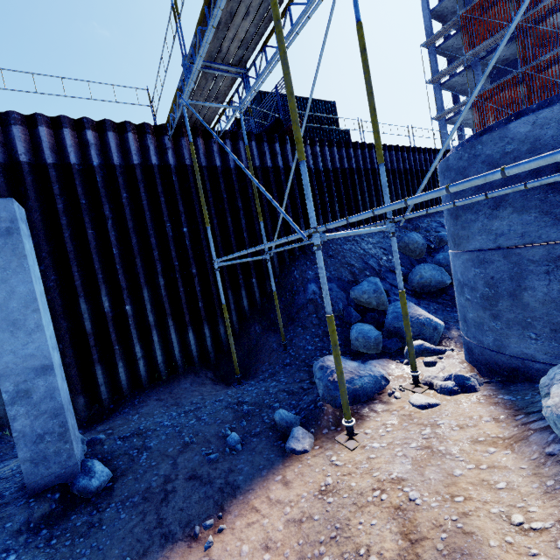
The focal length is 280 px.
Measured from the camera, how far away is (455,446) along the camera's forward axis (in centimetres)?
282

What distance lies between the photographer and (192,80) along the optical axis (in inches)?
232

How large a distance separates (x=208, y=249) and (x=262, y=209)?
2.57 meters

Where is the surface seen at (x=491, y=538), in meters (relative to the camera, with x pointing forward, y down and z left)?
(1.78, 1.64, -1.34)

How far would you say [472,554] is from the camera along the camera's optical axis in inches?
68.2

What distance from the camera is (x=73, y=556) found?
10.3ft

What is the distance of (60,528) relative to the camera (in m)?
3.57

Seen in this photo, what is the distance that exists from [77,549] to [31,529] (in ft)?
2.75

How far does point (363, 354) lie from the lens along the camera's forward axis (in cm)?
671

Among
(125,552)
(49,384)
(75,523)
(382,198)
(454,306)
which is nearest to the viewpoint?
(125,552)

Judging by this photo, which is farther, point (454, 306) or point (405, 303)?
point (454, 306)

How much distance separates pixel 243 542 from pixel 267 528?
0.27m

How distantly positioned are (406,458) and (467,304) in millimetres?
2751

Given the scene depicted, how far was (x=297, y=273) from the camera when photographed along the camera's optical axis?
10211mm

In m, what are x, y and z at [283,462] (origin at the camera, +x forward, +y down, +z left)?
(3.84, 2.50, -0.04)

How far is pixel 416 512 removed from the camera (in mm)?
2242

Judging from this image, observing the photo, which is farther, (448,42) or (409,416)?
(448,42)

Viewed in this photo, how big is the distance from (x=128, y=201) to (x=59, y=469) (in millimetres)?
6441

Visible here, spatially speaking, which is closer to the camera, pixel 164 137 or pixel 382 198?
pixel 164 137

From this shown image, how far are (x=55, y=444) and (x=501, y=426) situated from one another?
5.76 meters

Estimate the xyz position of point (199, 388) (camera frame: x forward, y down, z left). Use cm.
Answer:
(767, 296, 219)

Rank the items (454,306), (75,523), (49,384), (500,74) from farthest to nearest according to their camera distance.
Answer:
(500,74) > (454,306) > (49,384) > (75,523)

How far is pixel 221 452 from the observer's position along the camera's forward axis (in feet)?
14.7
